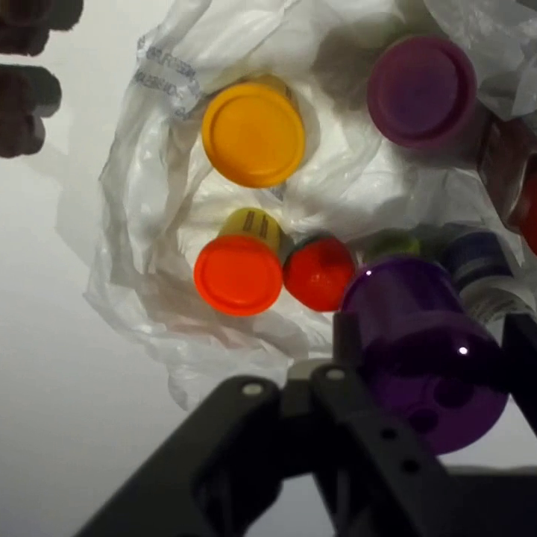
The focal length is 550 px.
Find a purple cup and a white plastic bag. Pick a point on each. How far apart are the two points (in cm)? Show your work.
Purple cup: pixel (419, 333), depth ~ 14.6 cm
White plastic bag: pixel (356, 192), depth ~ 33.3 cm
Gap across the image ~ 6.5 cm
Depth gap = 33.3 - 14.6 = 18.7 cm
Straight-line distance = sqrt(gap across the image**2 + depth gap**2) = sqrt(6.5**2 + 18.7**2) = 19.8 cm
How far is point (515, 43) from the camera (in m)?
0.260
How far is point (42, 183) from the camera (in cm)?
34.7
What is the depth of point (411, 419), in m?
0.154
